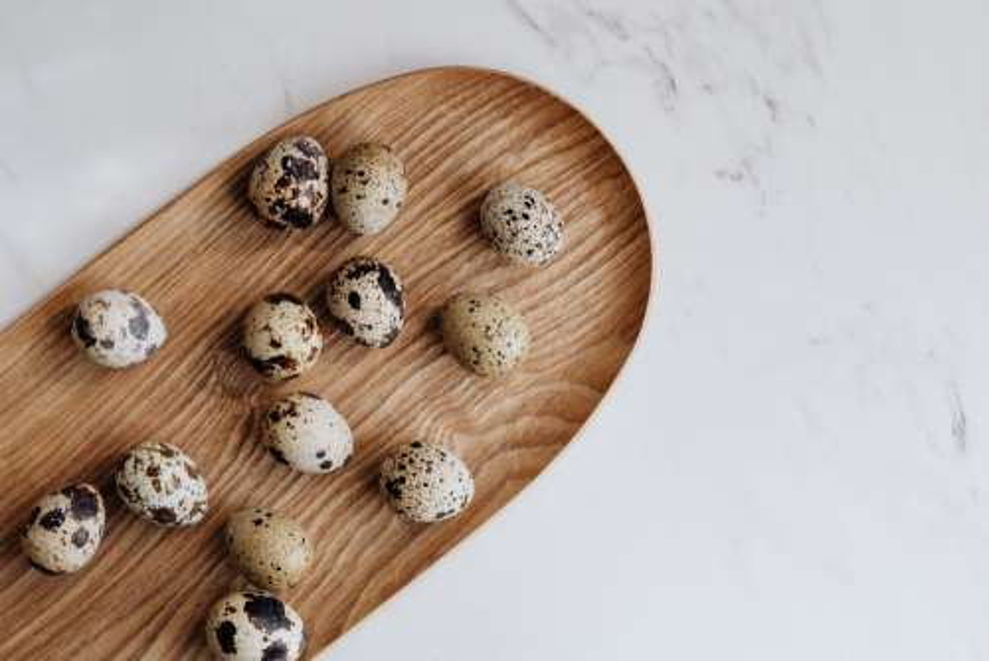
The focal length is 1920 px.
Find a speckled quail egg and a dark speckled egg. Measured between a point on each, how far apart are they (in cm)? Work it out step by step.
Speckled quail egg: at (117, 329), depth ≈ 64.3 cm
Dark speckled egg: at (291, 185), depth ≈ 65.5 cm
Offset across the image ≈ 7.5 cm
Depth offset = 65.5 − 64.3 = 1.2 cm
Straight-line distance = √(offset across the image² + depth offset²) = √(7.5² + 1.2²) = 7.6 cm
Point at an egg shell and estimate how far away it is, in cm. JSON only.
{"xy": [426, 483], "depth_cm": 65.8}
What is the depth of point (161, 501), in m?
0.641
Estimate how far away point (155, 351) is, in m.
0.660
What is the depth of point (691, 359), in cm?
71.9
